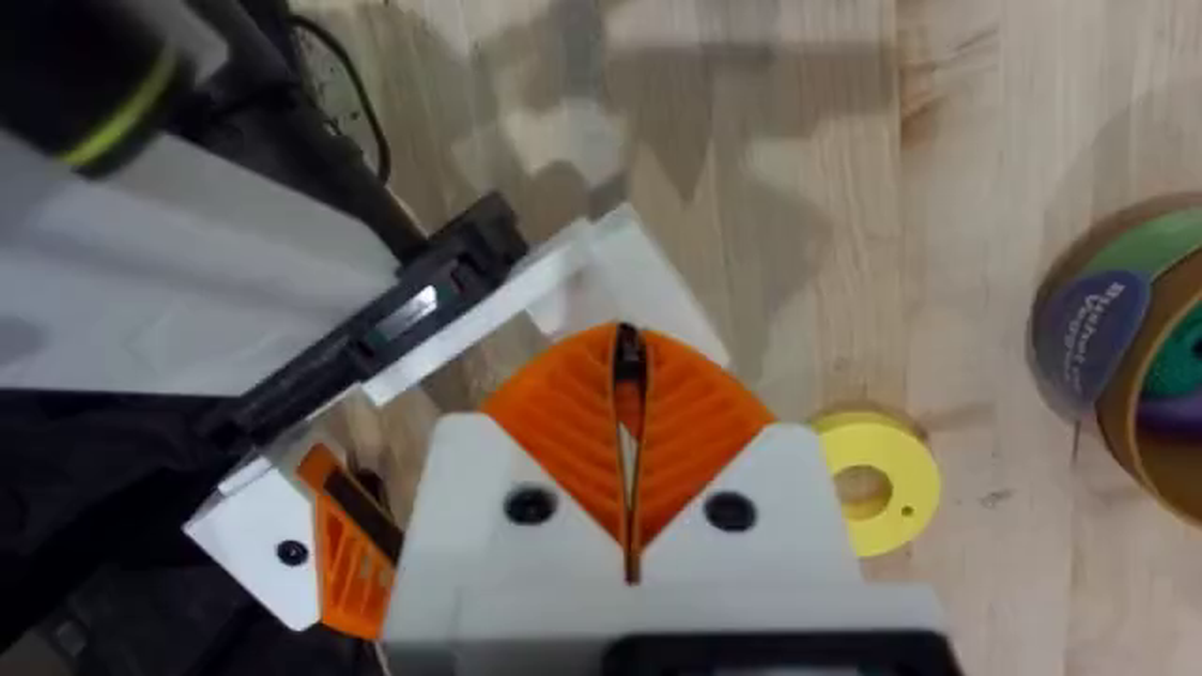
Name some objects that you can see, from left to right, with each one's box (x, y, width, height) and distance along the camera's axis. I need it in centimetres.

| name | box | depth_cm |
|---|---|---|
| yellow ring | [811, 411, 130, 147] | 38.1 |
| round cardboard container | [1033, 193, 169, 333] | 33.1 |

